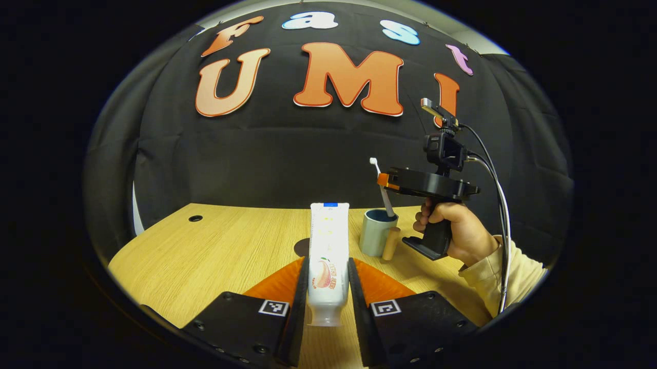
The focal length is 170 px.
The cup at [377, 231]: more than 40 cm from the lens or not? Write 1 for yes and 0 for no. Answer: 0
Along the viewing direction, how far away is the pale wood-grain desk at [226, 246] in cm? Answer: Roughly 32.7 cm.
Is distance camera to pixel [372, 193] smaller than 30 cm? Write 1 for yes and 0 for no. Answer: 0
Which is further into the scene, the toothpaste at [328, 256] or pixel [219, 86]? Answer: Pixel [219, 86].
